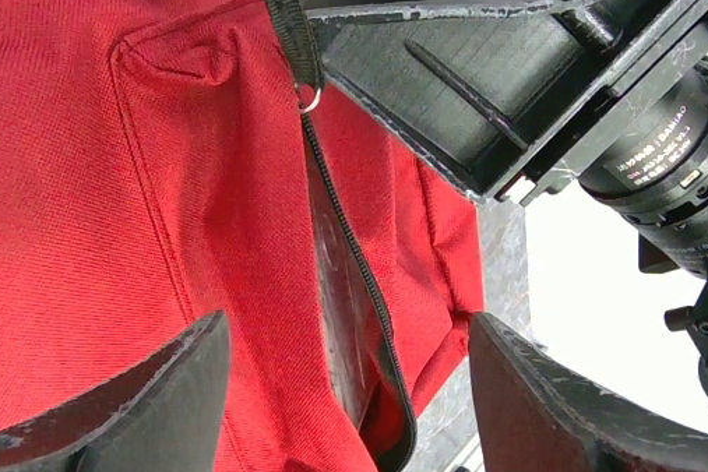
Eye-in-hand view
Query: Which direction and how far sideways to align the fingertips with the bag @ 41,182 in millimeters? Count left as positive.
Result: +88
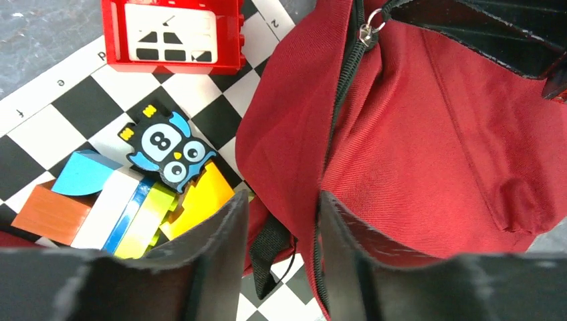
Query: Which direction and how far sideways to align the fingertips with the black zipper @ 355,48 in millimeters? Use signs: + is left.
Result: -36
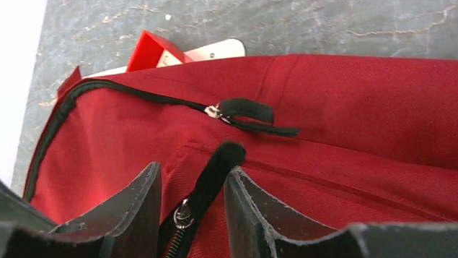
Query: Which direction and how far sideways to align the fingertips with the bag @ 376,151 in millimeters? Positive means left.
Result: -97
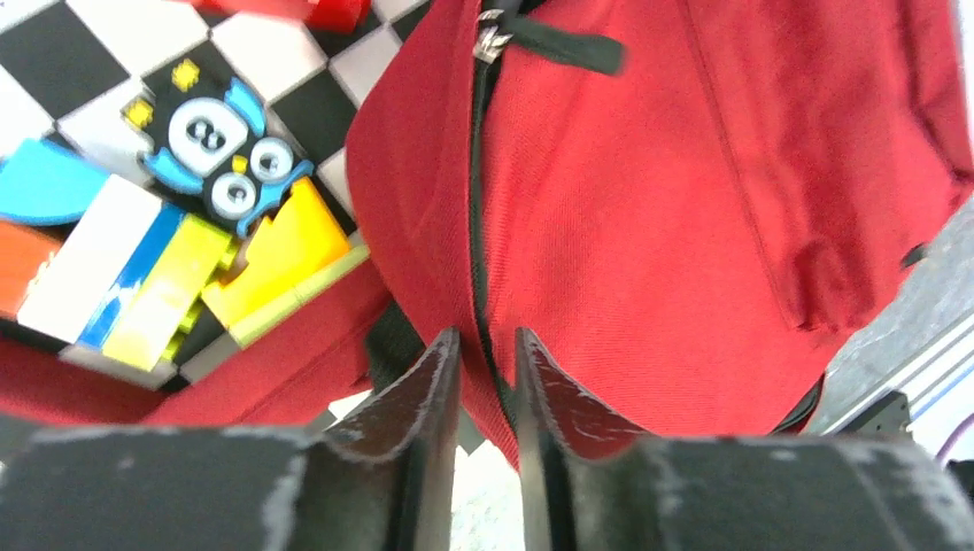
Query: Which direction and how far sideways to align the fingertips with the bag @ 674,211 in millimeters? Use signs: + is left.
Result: -96
